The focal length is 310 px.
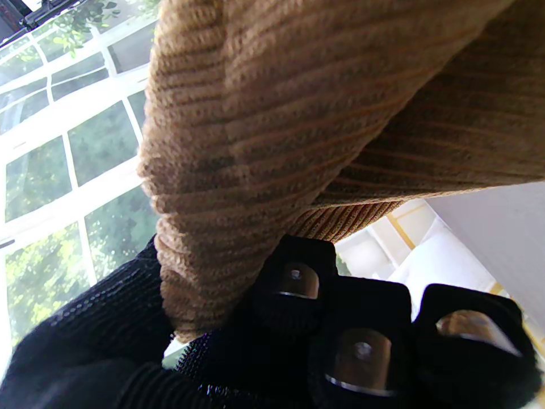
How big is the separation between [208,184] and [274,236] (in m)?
0.025

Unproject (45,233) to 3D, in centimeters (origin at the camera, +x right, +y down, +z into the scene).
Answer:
(-46.4, 5.9, 64.0)

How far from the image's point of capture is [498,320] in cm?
7.8

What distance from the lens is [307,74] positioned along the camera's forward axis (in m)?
0.077

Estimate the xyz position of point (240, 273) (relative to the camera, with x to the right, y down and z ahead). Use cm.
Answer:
(-1.0, 2.1, 9.5)

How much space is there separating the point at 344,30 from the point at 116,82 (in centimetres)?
89.7

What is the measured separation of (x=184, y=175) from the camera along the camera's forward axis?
8.6 centimetres

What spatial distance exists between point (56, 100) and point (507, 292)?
3.452 feet

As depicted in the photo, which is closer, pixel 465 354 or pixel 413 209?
pixel 465 354

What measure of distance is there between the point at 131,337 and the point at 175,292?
17 millimetres

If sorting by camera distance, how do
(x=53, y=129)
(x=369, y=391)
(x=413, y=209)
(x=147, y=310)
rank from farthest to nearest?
1. (x=53, y=129)
2. (x=413, y=209)
3. (x=147, y=310)
4. (x=369, y=391)

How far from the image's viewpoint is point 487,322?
0.078 m

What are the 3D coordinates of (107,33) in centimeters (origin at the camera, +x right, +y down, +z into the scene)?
(-47.8, -49.6, 92.9)

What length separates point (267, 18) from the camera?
76 millimetres

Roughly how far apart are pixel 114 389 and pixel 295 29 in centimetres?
9.4

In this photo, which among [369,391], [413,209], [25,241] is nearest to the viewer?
[369,391]

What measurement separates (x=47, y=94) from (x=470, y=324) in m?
1.038

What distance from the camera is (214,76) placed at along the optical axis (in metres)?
0.081

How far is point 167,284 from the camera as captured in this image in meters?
0.096

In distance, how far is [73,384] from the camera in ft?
0.234

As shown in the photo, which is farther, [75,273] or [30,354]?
[75,273]

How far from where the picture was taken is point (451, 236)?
51.3 cm

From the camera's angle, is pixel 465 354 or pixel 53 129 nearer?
pixel 465 354
